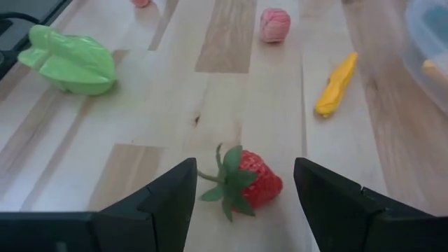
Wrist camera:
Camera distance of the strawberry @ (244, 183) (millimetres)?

110 millimetres.

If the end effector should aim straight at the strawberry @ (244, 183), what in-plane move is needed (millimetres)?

Left by 1 millimetre / down by 8 millimetres.

